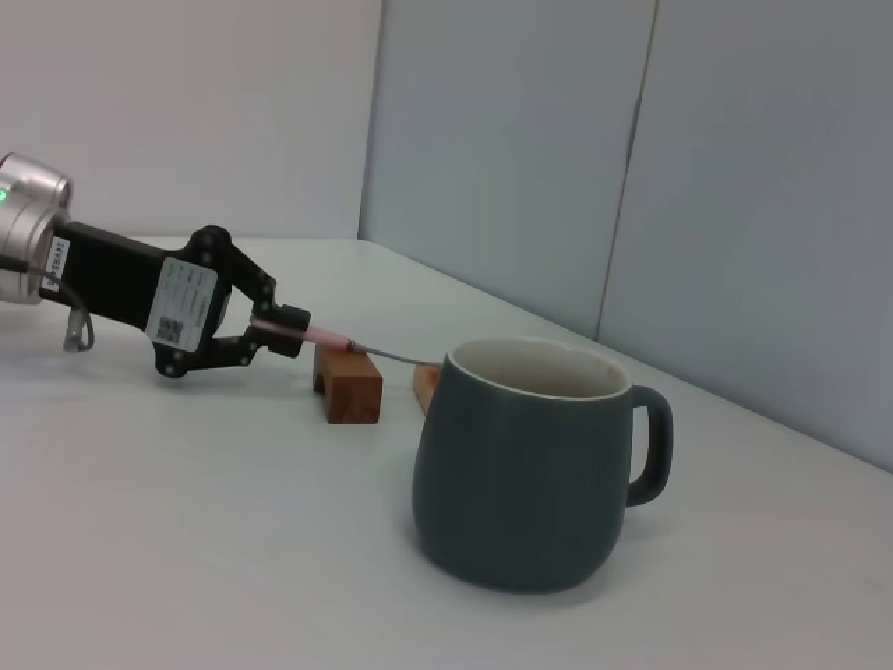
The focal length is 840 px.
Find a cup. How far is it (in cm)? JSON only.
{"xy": [522, 489], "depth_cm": 32.9}
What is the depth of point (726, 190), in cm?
62.9
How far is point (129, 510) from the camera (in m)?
0.368
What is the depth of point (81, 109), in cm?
81.1
